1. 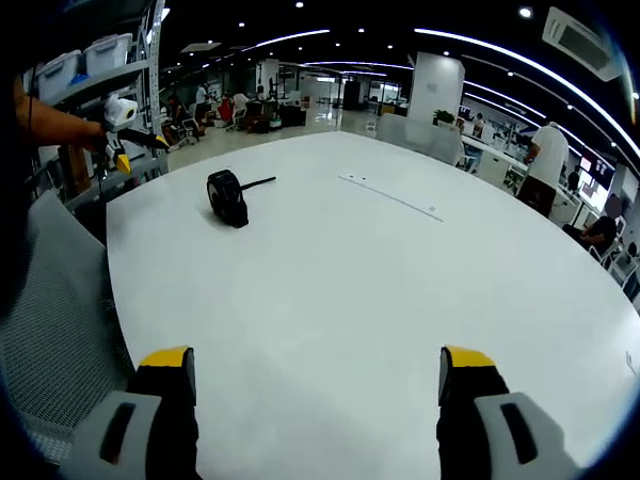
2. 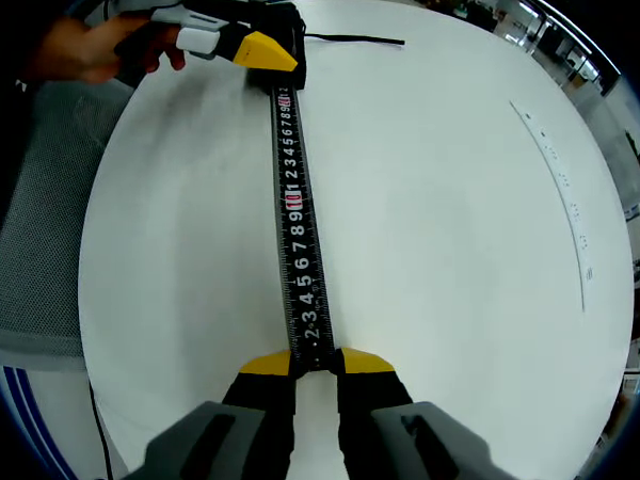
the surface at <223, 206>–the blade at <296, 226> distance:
67 mm
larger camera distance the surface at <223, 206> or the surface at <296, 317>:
the surface at <223, 206>
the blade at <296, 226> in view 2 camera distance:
121 mm
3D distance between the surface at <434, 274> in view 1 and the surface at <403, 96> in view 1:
6204 mm
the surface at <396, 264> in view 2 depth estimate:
136 mm
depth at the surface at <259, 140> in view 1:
3558 mm
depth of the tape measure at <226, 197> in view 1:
358 mm
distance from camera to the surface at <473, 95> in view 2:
185 mm
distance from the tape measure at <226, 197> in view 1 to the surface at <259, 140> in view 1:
3721 mm
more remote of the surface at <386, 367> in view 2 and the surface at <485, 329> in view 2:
the surface at <485, 329> in view 2
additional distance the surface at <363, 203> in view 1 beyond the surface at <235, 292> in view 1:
215 mm
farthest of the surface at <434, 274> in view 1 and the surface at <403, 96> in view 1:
the surface at <403, 96> in view 1
